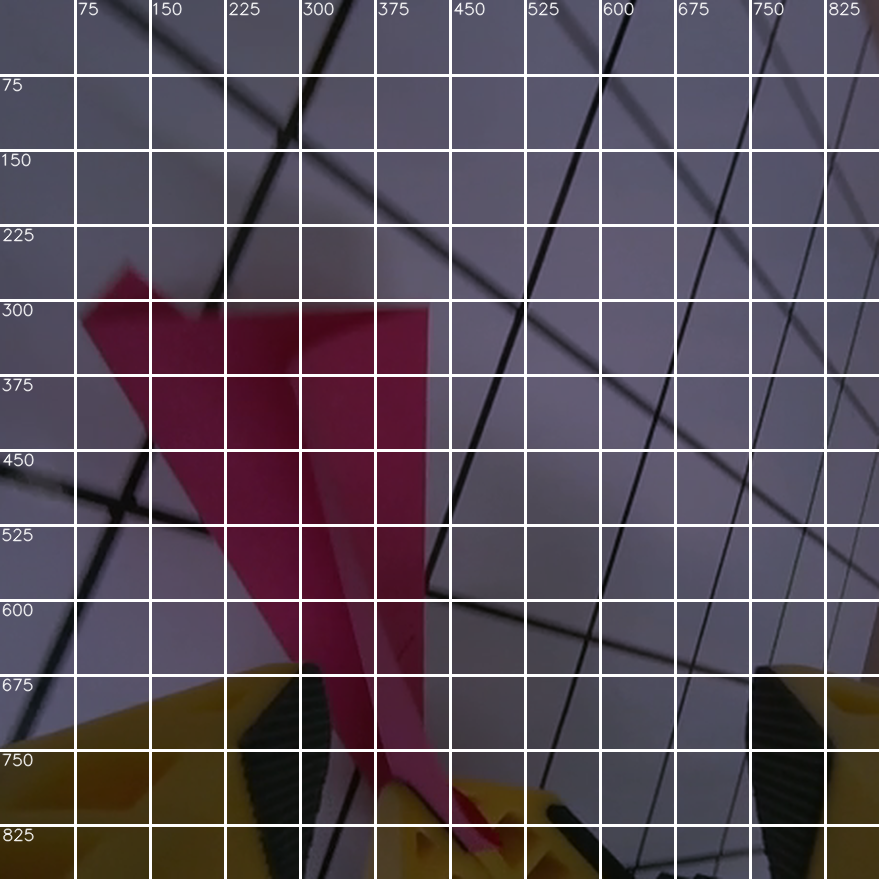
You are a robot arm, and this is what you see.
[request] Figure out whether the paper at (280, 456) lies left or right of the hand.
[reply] I'm going with left.
